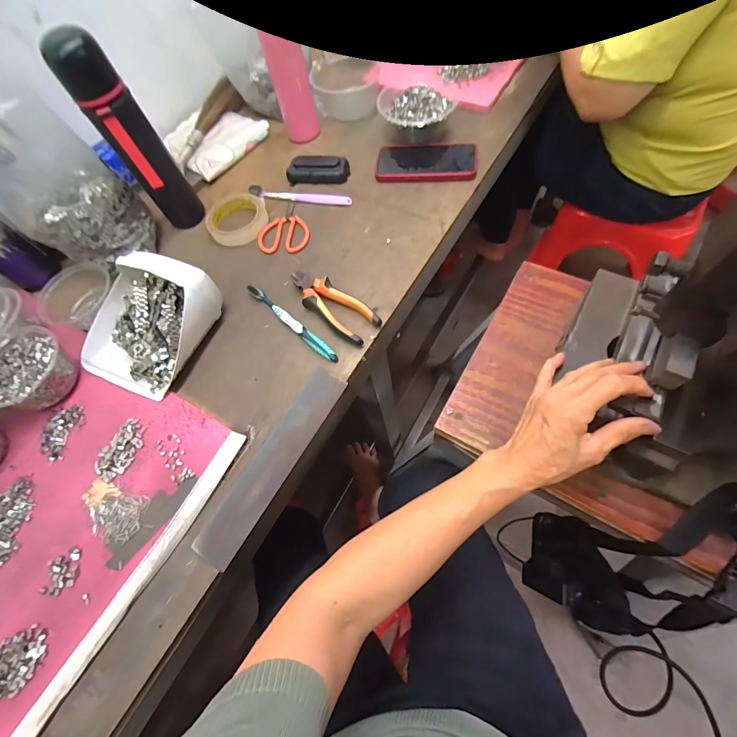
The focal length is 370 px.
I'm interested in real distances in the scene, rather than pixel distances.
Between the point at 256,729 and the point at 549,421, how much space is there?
30.2 cm

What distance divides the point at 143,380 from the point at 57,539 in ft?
0.65

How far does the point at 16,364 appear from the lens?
0.49 m

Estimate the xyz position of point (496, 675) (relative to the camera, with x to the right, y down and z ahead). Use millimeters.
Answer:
(149, 359, 428)

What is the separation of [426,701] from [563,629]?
0.66 m

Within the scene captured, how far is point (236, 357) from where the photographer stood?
19.99 inches

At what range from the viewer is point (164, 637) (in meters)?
0.37

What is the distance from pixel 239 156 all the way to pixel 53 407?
0.53m

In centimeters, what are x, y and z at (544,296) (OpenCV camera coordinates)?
(25.6, -10.5, 53.3)

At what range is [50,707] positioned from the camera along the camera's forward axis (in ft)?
1.16

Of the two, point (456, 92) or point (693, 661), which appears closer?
point (456, 92)

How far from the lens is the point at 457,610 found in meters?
0.47

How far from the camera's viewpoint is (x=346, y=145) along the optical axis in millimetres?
673

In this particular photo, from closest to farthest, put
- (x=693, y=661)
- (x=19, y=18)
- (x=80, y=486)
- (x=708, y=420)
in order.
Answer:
(x=708, y=420) < (x=80, y=486) < (x=19, y=18) < (x=693, y=661)

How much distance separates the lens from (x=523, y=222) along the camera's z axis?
3.694 feet

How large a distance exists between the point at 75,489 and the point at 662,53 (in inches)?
39.00

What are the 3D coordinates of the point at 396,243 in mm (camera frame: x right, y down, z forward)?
(43, -191, 558)

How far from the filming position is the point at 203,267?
542mm

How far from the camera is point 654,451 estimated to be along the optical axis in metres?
0.35

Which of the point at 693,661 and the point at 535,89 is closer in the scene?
the point at 535,89

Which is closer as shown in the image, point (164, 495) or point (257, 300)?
point (164, 495)

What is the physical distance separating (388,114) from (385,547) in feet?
2.19

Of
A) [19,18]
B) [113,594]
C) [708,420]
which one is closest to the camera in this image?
[708,420]
